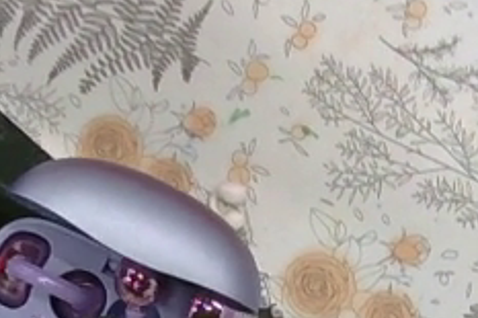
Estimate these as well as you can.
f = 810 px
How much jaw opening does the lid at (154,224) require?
1.8 centimetres
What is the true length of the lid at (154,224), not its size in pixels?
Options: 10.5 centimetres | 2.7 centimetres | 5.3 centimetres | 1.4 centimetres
5.3 centimetres
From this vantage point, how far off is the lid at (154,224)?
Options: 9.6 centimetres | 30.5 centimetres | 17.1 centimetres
17.1 centimetres
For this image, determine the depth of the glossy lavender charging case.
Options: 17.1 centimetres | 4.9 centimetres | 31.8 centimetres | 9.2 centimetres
17.1 centimetres
